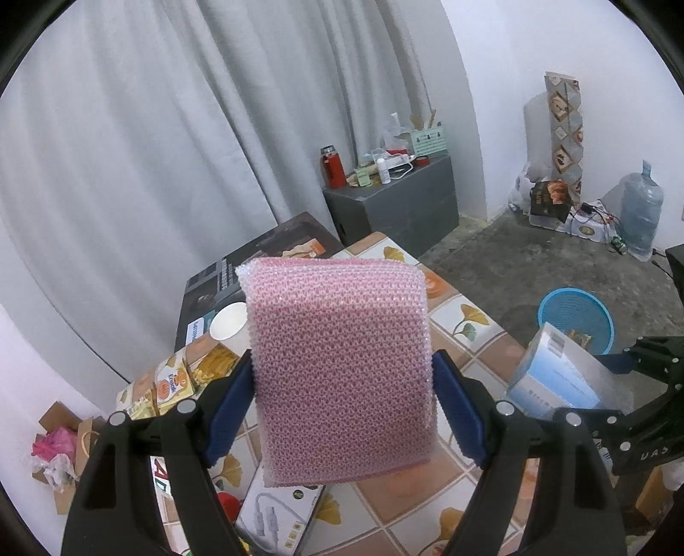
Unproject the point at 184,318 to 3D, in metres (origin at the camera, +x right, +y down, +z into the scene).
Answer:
(-0.470, 0.089, 0.683)

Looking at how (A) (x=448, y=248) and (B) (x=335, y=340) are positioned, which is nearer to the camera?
(B) (x=335, y=340)

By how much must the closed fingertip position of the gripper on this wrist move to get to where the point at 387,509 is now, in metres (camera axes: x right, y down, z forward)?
(0.045, 0.185, 0.060)

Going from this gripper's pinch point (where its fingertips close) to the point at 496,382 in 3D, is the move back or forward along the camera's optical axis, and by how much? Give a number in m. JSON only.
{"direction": "forward", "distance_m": 0.121}

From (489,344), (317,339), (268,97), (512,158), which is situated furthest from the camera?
(512,158)

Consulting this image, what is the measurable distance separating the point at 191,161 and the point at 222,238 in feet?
1.149

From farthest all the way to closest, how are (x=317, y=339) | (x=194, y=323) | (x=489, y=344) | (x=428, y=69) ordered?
(x=428, y=69) → (x=194, y=323) → (x=489, y=344) → (x=317, y=339)

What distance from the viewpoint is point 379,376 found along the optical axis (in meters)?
0.103

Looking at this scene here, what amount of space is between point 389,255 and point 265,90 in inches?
30.71

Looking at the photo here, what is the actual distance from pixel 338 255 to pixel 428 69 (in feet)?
3.736

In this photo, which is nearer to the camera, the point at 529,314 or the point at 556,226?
the point at 529,314

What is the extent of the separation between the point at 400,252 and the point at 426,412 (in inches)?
15.79

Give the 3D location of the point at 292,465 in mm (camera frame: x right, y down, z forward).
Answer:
(-21, 77, 94)

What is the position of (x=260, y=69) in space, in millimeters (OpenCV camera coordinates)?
(-291, -779, 661)

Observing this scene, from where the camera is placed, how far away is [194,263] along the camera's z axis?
97.6 centimetres

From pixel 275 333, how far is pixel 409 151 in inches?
46.79

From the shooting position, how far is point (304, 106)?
910 mm

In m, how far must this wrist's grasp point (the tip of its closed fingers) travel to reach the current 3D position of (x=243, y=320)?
0.265

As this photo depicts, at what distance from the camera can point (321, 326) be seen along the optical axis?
0.104 meters

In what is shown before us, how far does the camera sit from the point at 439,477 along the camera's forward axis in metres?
0.201

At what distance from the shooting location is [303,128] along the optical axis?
0.940 m

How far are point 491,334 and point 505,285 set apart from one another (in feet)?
2.500

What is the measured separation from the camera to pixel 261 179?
880 mm

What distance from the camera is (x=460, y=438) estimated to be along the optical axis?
2.80 inches

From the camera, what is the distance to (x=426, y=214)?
1.105 metres

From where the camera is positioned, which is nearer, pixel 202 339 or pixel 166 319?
pixel 202 339

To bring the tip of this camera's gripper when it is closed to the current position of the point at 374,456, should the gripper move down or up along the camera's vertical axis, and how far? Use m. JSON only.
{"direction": "down", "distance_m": 0.039}
